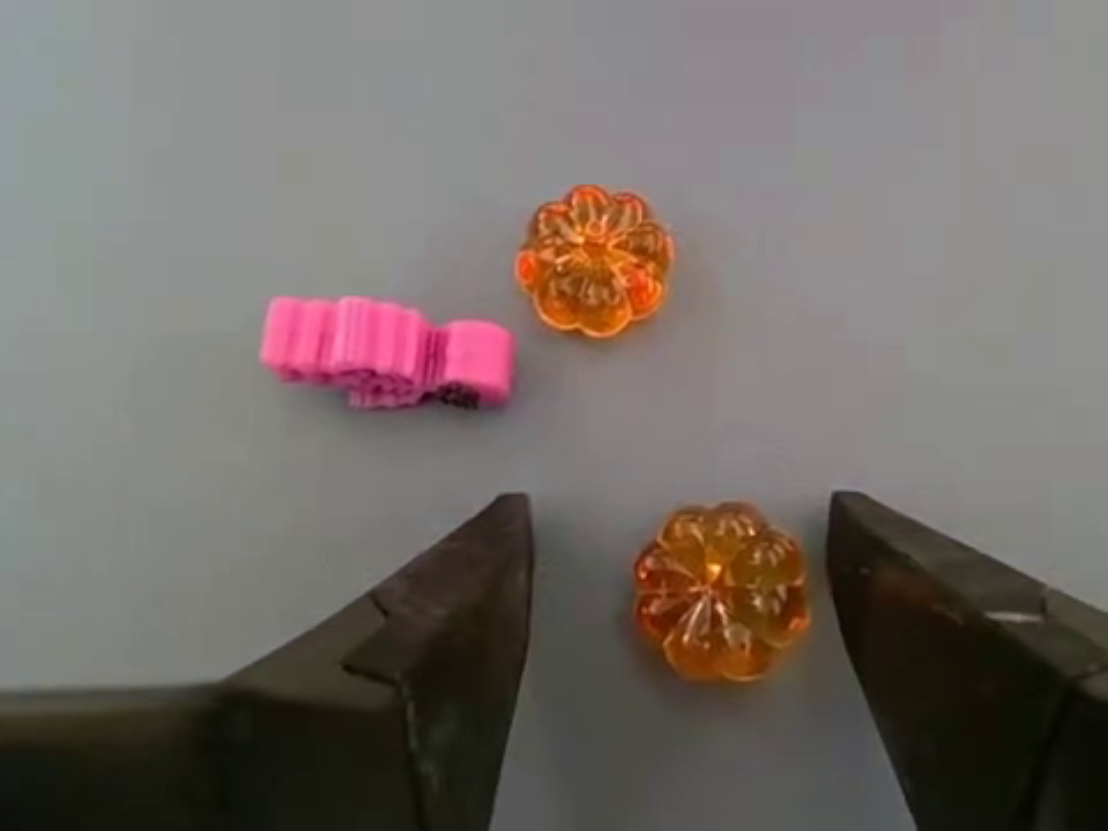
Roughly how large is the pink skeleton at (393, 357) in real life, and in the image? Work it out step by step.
Real span ~ 3.4 cm
Edge pixels: (264, 336), (510, 377)
Apparent span = sqrt((510 - 264)**2 + (377 - 336)**2) = 249 px
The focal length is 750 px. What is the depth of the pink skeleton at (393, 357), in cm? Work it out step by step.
Depth = focal length * real span / apparent span = 750 * 3.4 / 249 = 10.2 cm
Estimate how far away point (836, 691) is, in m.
0.105
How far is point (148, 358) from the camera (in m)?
0.116
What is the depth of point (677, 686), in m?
0.105
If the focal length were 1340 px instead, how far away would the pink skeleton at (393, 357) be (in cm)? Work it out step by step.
Depth = focal length * real span / apparent span = 1340 * 3.4 / 249 = 18.3 cm
